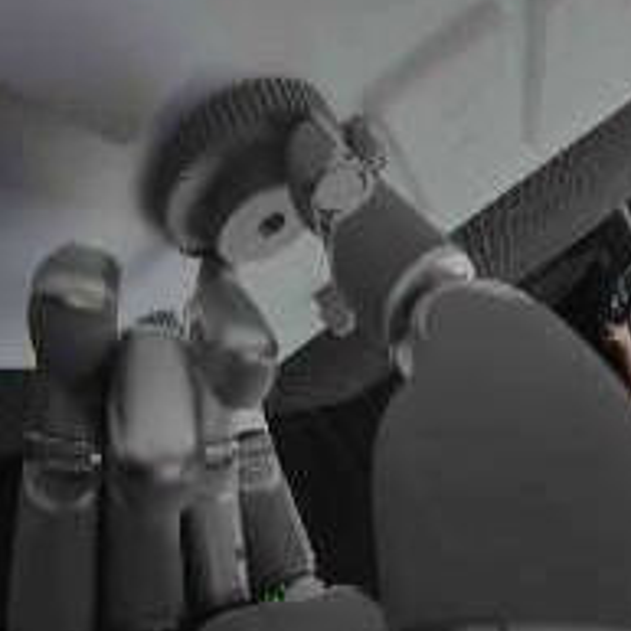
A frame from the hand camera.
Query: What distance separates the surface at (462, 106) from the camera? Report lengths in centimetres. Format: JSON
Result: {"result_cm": 15.4}
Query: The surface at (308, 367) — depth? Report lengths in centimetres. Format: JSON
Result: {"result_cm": 42.2}
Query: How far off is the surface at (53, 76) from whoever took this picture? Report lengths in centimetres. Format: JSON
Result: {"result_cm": 7.6}
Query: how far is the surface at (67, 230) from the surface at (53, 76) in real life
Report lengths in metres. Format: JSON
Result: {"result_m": 0.050}
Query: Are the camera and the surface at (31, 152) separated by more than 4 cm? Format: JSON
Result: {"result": true}
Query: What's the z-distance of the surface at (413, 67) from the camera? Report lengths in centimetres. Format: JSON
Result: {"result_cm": 13.1}
